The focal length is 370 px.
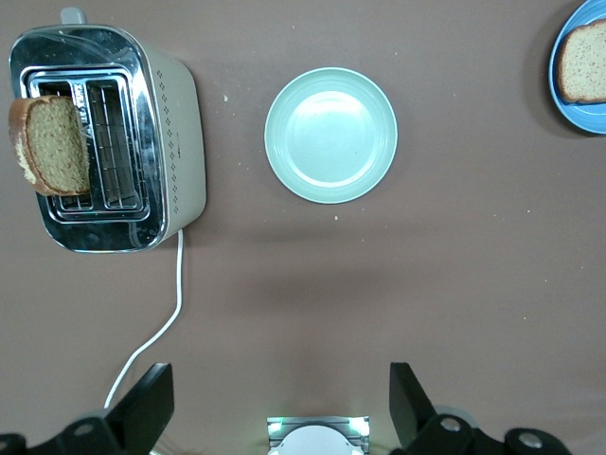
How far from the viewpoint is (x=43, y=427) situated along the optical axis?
2.362ft

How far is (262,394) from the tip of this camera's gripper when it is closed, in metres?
0.589

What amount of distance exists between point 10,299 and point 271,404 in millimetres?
509

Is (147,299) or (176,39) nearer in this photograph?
(176,39)

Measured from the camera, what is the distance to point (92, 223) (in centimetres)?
42.5

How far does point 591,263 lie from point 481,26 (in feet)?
1.414

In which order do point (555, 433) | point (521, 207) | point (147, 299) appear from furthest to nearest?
point (555, 433)
point (147, 299)
point (521, 207)

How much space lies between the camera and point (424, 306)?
0.642 metres

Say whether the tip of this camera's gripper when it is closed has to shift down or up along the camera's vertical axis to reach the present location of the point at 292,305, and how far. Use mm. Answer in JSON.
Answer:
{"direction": "down", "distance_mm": 68}

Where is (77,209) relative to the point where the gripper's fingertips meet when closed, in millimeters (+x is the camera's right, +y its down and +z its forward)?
(-255, -88, 258)

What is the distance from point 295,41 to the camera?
0.540 m

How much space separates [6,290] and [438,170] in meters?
0.775

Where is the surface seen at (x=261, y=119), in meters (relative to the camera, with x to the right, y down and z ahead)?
(-0.069, -0.173, 0.569)

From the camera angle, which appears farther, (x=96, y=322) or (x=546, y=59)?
(x=96, y=322)

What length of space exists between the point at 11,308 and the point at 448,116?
32.25 inches

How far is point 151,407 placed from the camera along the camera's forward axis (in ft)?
0.421

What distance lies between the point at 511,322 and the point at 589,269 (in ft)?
0.509

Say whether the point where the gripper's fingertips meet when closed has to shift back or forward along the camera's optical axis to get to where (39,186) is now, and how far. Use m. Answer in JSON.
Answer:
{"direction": "forward", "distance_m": 0.214}

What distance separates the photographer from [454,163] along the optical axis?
581 mm

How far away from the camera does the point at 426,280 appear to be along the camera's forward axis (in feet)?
2.067

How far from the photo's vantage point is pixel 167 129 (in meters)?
0.429

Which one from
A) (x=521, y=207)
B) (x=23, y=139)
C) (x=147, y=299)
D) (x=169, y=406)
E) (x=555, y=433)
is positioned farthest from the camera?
(x=555, y=433)

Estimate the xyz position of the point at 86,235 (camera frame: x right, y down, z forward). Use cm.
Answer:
(-25.8, 0.5, 42.9)

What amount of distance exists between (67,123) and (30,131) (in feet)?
0.163

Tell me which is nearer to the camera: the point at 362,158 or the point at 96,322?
the point at 362,158

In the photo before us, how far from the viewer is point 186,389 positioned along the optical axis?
0.693m

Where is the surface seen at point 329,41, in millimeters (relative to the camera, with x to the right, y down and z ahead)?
(34, -281, 540)
